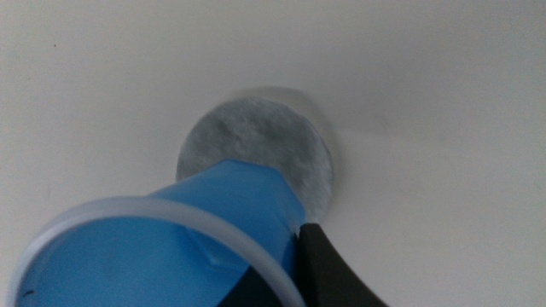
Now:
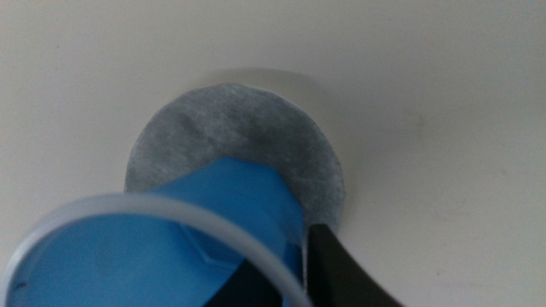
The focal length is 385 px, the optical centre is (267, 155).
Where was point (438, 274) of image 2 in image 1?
[402, 231]
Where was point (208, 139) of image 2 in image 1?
[236, 136]
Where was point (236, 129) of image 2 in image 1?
[256, 129]
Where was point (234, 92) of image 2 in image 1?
[254, 103]
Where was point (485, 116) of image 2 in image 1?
[431, 117]
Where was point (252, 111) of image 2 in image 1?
[267, 116]
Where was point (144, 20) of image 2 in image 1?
[191, 55]
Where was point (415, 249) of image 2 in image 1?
[385, 213]
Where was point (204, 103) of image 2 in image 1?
[233, 111]
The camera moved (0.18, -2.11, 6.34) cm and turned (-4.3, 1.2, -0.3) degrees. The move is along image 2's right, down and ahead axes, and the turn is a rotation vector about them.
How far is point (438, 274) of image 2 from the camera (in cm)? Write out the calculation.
Match in image 1: (402, 231)
Lens distortion: small
Corrected for the turn = (402, 231) rotated by (4.3, -1.2, 0.3) degrees = (391, 202)
Parallax in y = 202 - 274 = -72 px
Pixels from centre = 202 - 155 = 47 px
Depth = (focal length * move down - pixels from centre * move ahead) / parallax = (385 * (-2.11) - 47 * 6.34) / (-72) = (-812.35 - 297.98) / (-72) = -1110.33 / (-72) = 15.4 cm
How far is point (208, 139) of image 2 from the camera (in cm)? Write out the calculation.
Match in image 1: (236, 136)
Lens distortion: small
Corrected for the turn = (236, 136) rotated by (4.3, -1.2, 0.3) degrees = (228, 107)
Parallax in y = 107 - 139 = -32 px
Pixels from centre = 107 - 155 = -48 px
Depth = (focal length * move down - pixels from centre * move ahead) / parallax = (385 * (-2.11) - (-48) * 6.34) / (-32) = (-812.35 - (-304.32)) / (-32) = -508.03 / (-32) = 15.9 cm
